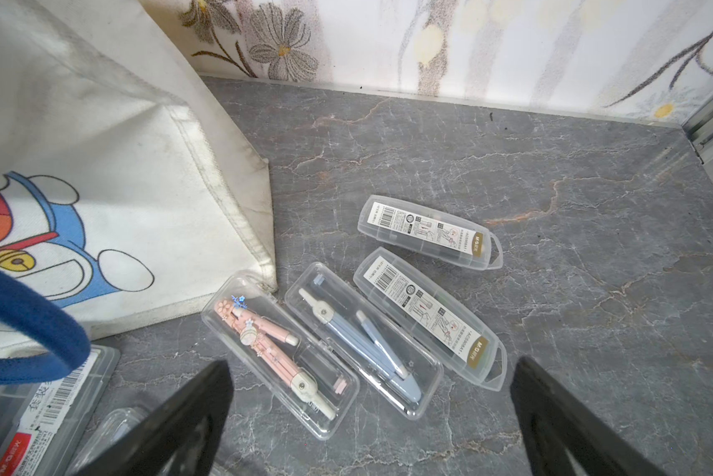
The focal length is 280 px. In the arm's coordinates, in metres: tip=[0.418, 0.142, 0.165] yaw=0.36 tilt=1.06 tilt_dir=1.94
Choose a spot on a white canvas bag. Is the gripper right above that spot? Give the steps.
White canvas bag: at (111, 148)
Where the gripper would land: (370, 405)
Offset right in the picture ≈ -0.123 m
Offset up in the picture ≈ 0.089 m
Picture right, in the arm's axes = (cos(yaw), sin(yaw)) = (cos(0.36), sin(0.36)) = (0.936, 0.352)
Picture up, in the arm's axes = (-sin(yaw), cos(yaw)) = (-0.352, 0.936)
Move = offset right × picture right + offset up × picture up = -0.123 × (0.936, 0.352) + 0.089 × (-0.352, 0.936) = (-0.146, 0.040) m
Goal = tip + move = (0.418, 0.142) + (-0.146, 0.040) = (0.272, 0.182) m
Distance to move = √((-0.146)² + 0.040²) = 0.151 m
Lined up (within 0.02 m)? 0.151 ≥ 0.02, so no
